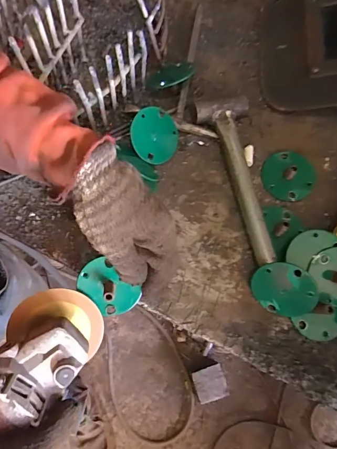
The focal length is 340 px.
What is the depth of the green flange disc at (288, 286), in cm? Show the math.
Edge pixels: (251, 290), (318, 290)
Real size ~ 7.3 cm
Apparent size = 318 - 251 = 67 px
Depth = focal length * real size / apparent size = 340 * 7.3 / 67 = 37.0 cm
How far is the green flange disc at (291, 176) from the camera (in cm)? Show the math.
Edge pixels: (260, 176), (316, 176)
Real size ~ 7.1 cm
Apparent size = 316 - 260 = 56 px
Depth = focal length * real size / apparent size = 340 * 7.1 / 56 = 43.1 cm
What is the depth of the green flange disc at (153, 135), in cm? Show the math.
Edge pixels: (153, 106), (154, 165)
Real size ~ 7.4 cm
Apparent size = sqrt((154 - 153)**2 + (165 - 106)**2) = 59 px
Depth = focal length * real size / apparent size = 340 * 7.4 / 59 = 42.6 cm
